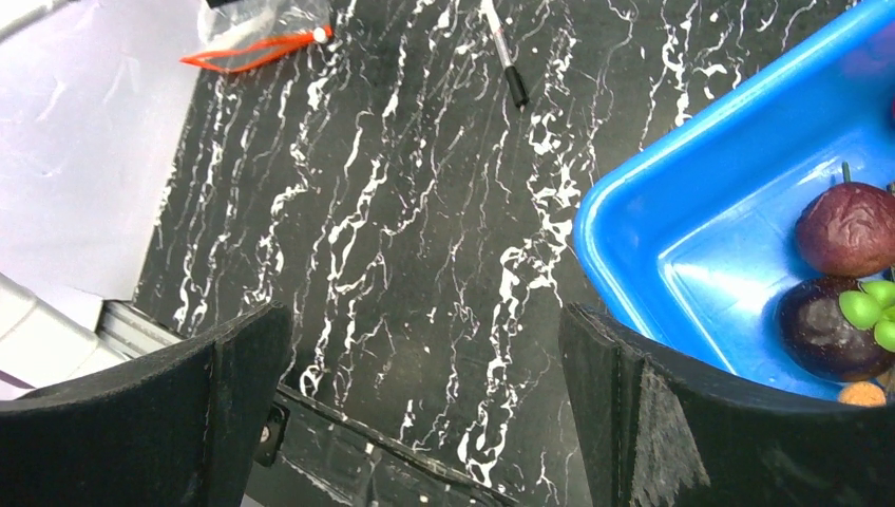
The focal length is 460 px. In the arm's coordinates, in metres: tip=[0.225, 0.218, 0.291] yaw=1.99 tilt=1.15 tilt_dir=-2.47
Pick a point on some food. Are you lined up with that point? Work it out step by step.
Food: pixel (844, 227)
Spot straight below the gripper: (588, 337)
Offset right in the image ≈ 0.168 m
Offset up in the image ≈ 0.060 m
Image right, in the arm's axes = (cos(yaw), sin(yaw)) = (cos(1.99), sin(1.99)) = (-0.407, 0.913)
Image up, in the arm's axes = (-sin(yaw), cos(yaw)) = (-0.913, -0.407)
Move = offset right · image right + offset up · image up = 0.168 · (-0.407, 0.913) + 0.060 · (-0.913, -0.407) = (-0.123, 0.129) m
Goal = tip + move = (0.225, 0.218) + (-0.123, 0.129) = (0.102, 0.347) m
Distance to move = √((-0.123)² + 0.129²) = 0.178 m
Lined up (within 0.02 m)? 0.178 ≥ 0.02, so no
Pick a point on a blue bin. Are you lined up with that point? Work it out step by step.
Blue bin: pixel (677, 243)
Spot straight below the gripper: (588, 337)
Offset right in the image ≈ 0.075 m
Offset up in the image ≈ 0.072 m
Image right, in the arm's axes = (cos(yaw), sin(yaw)) = (cos(1.99), sin(1.99)) = (-0.407, 0.913)
Image up, in the arm's axes = (-sin(yaw), cos(yaw)) = (-0.913, -0.407)
Move = offset right · image right + offset up · image up = 0.075 · (-0.407, 0.913) + 0.072 · (-0.913, -0.407) = (-0.096, 0.039) m
Goal = tip + move = (0.225, 0.218) + (-0.096, 0.039) = (0.129, 0.257) m
Distance to move = √((-0.096)² + 0.039²) = 0.104 m
Lined up (within 0.02 m)? 0.104 ≥ 0.02, so no
